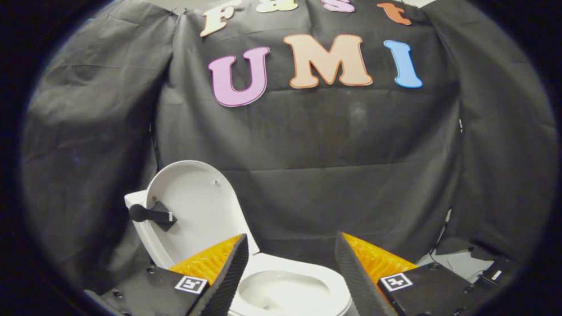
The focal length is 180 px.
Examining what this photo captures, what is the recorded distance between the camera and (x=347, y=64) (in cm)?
62.7

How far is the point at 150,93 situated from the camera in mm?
684

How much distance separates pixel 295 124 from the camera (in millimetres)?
711

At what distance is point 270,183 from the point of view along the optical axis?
75.0cm

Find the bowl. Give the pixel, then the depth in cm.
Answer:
(290,300), 35.9 cm

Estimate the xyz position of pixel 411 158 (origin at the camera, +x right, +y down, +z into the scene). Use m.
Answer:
(0.568, -0.004, 0.664)

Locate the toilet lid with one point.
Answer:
(195, 209)

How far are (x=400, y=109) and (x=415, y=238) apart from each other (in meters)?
0.72

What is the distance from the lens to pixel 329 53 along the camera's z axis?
0.63 meters

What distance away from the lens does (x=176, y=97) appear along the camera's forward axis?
777 millimetres

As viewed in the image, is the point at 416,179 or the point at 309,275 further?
the point at 416,179

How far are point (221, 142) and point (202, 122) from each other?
0.488ft

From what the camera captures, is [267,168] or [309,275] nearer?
[309,275]

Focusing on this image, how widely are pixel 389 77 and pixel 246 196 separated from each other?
860 millimetres

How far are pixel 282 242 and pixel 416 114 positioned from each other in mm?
902

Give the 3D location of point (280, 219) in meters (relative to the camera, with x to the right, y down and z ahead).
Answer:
(-0.007, 0.303, 0.757)

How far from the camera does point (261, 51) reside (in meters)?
0.67

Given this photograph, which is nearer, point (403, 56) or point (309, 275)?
point (309, 275)

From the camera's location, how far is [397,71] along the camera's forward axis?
60.0cm
